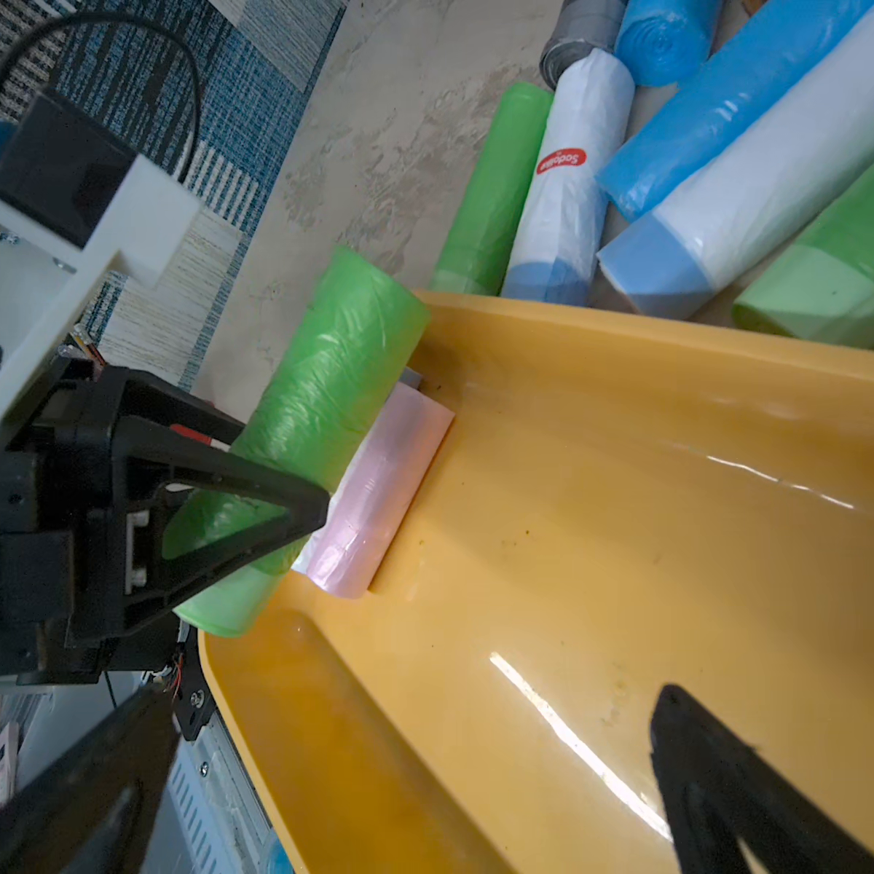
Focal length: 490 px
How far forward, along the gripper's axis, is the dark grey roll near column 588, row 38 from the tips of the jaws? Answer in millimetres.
About 291mm along the axis.

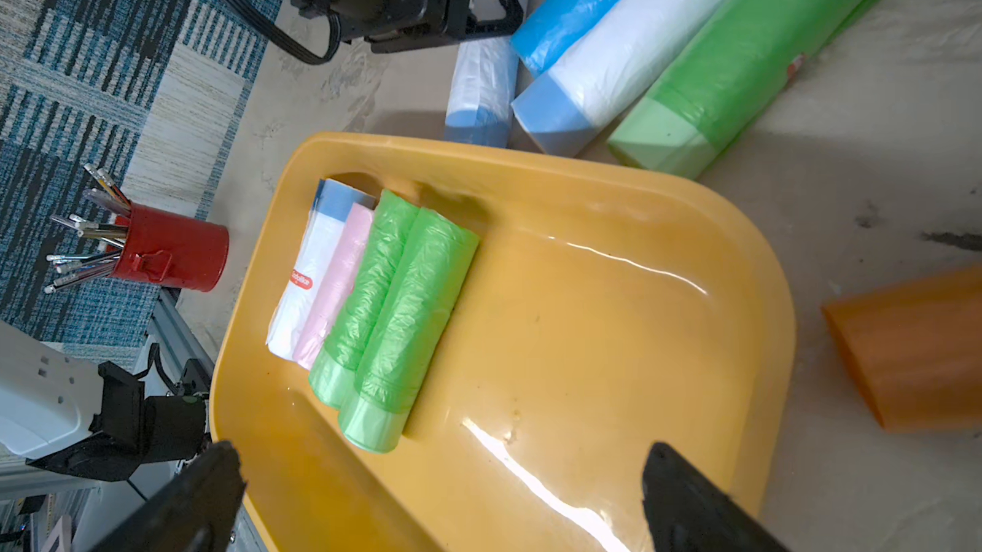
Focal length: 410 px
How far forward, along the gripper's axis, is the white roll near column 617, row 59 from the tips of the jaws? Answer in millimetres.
About 175mm along the axis.

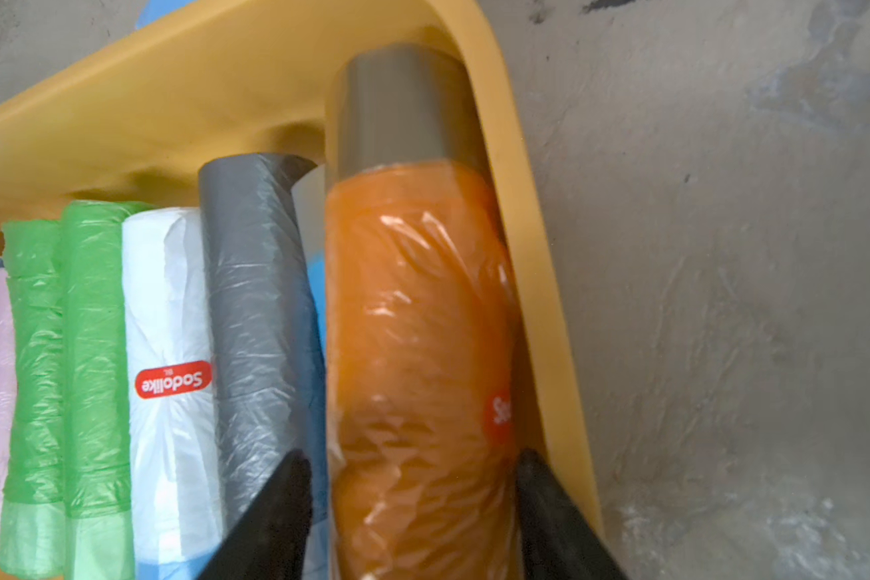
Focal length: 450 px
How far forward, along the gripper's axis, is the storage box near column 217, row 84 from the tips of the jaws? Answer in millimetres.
About 94mm along the axis.

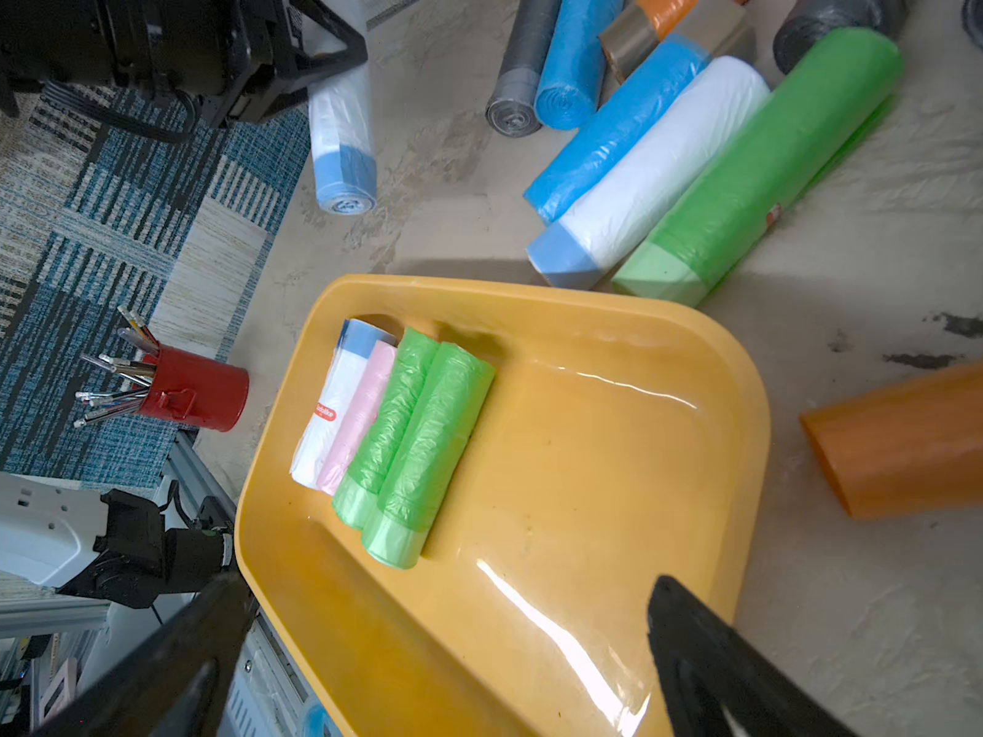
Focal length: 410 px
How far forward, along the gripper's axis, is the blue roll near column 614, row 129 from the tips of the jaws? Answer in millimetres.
About 243mm along the axis.

